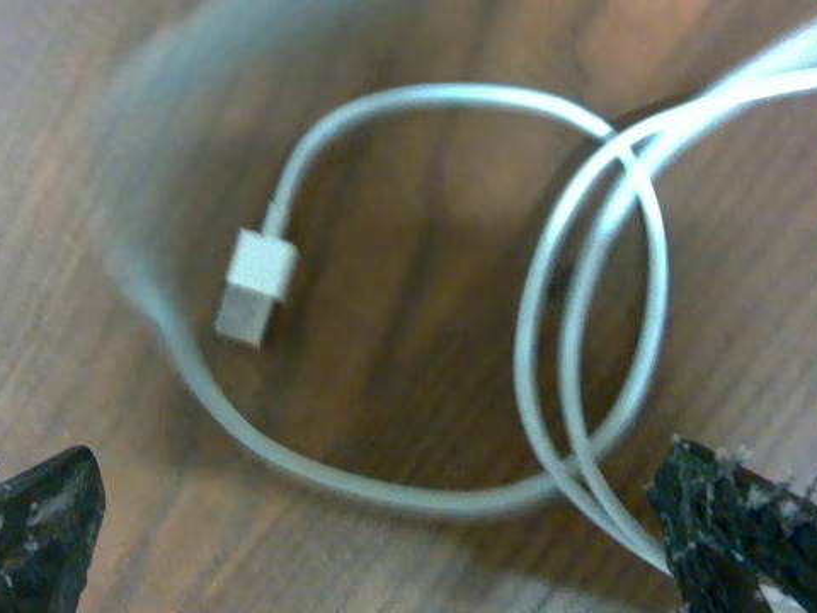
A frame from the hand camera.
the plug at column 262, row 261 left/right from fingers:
Left by 2.6 centimeters.
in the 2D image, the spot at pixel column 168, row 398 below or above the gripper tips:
Above.
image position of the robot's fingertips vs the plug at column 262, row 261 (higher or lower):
Lower.
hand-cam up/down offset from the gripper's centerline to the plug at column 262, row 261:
Up by 2.5 centimeters.
